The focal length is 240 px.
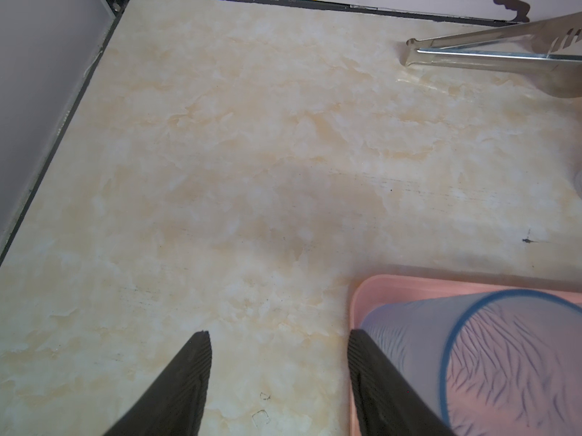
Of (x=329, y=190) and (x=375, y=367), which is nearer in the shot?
(x=375, y=367)

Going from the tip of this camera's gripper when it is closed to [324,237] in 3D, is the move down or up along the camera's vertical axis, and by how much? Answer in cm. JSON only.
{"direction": "up", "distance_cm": 2.9}

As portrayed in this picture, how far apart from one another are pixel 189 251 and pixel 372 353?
21.2cm

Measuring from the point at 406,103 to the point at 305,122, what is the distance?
13.0 centimetres

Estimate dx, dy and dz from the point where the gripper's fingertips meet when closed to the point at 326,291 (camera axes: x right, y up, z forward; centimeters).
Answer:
(4.1, -2.0, 14.7)

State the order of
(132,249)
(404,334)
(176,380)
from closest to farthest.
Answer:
(176,380)
(404,334)
(132,249)

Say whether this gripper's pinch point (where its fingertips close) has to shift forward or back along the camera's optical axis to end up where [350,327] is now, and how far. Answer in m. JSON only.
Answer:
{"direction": "forward", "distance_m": 0.130}

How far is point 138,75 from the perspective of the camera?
0.31 m

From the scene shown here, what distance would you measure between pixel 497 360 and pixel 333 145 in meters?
0.22

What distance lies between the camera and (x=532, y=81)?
320 millimetres

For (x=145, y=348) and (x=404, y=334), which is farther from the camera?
(x=145, y=348)

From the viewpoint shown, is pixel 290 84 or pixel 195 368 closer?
pixel 195 368

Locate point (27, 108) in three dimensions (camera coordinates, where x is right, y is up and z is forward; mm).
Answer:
(-343, 133, 290)

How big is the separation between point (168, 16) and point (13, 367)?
0.43 metres

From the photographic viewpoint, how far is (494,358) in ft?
0.54

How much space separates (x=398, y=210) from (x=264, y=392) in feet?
0.69

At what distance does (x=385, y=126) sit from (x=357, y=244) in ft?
0.47

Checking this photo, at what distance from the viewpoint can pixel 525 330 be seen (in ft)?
0.45

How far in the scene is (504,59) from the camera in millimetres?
294

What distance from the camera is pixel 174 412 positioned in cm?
6.7

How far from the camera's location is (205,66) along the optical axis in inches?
12.39

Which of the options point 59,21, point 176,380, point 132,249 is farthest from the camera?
point 59,21

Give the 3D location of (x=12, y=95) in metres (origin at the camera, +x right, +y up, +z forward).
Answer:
(-0.343, 0.140, 0.274)

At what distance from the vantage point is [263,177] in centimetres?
27.4

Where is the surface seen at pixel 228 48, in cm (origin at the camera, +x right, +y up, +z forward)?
(-8.7, 22.1, 32.5)

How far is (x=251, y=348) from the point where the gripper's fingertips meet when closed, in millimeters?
149

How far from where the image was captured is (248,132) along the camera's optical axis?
11.39 inches
